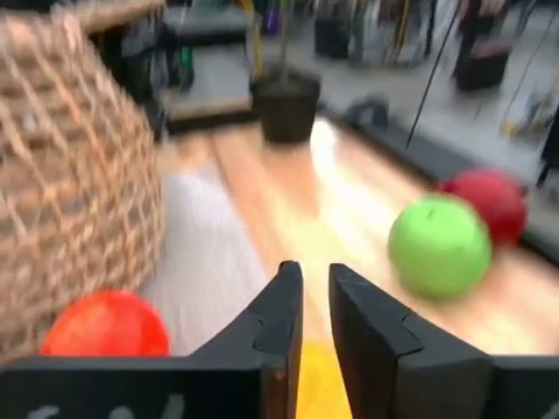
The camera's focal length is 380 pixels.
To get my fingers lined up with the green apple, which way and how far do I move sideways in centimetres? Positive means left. -11.0
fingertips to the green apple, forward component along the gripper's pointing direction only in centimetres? 16.7
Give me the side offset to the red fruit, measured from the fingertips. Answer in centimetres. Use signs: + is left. -17.0
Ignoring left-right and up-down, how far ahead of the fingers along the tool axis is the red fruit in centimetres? 22.4
